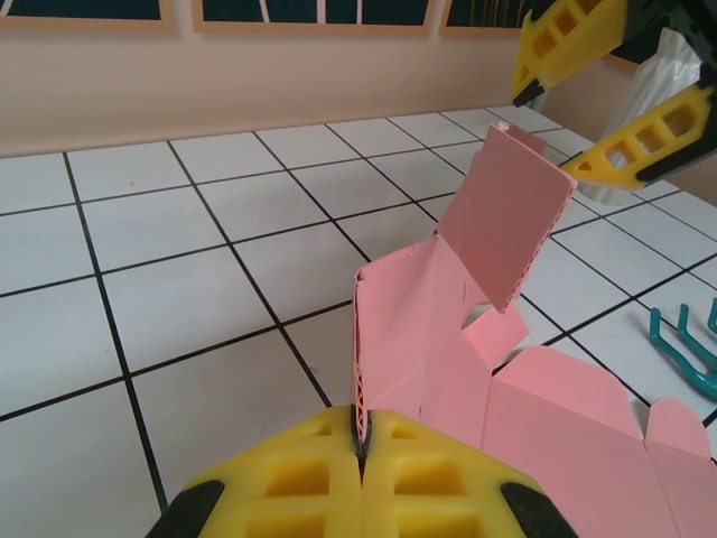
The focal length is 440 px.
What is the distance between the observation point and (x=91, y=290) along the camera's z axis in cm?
31.1

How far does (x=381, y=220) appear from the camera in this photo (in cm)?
43.2

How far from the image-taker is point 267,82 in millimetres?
545

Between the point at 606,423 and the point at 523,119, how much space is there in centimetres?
56.2

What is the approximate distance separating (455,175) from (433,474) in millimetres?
492

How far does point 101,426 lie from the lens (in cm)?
23.9

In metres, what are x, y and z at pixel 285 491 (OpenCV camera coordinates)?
(-0.012, 0.037, 0.073)

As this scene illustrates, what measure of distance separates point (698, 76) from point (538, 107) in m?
0.383

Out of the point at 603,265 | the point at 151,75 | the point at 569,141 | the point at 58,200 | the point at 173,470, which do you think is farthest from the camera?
the point at 569,141

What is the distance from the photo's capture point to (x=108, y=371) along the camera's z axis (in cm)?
26.5

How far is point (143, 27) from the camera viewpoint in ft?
1.461

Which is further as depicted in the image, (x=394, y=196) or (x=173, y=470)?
(x=394, y=196)

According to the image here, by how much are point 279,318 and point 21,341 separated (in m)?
0.159

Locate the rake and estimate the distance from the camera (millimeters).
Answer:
[686,336], 356 millimeters

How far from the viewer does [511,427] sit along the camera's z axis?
0.273 meters

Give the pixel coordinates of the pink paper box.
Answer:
[447, 371]

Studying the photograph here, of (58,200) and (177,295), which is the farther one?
(58,200)

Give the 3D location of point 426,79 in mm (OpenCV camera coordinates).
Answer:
(106, -293, 671)

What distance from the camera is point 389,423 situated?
84mm
